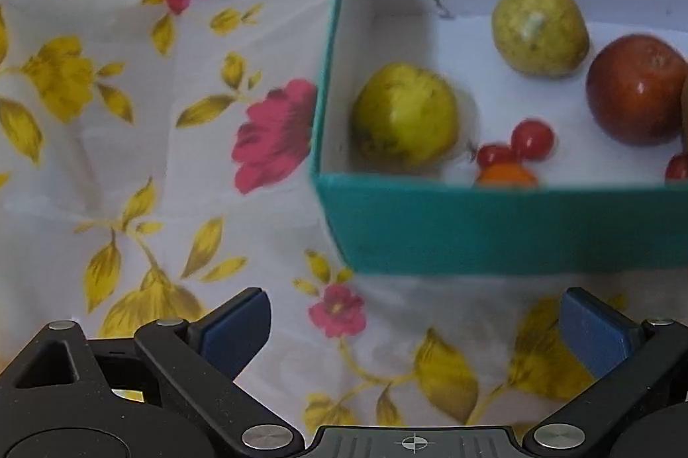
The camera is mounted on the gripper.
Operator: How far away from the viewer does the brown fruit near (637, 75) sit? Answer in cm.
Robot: 27.4 cm.
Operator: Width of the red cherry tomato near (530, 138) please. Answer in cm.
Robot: Best guess: 2.8 cm.
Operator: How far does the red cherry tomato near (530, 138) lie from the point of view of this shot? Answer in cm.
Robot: It's about 29.1 cm away.
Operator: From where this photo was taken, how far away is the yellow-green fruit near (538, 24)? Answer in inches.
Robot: Its depth is about 11.7 in.
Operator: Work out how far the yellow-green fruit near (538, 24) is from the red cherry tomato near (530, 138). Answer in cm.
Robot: Somewhere around 7.4 cm.
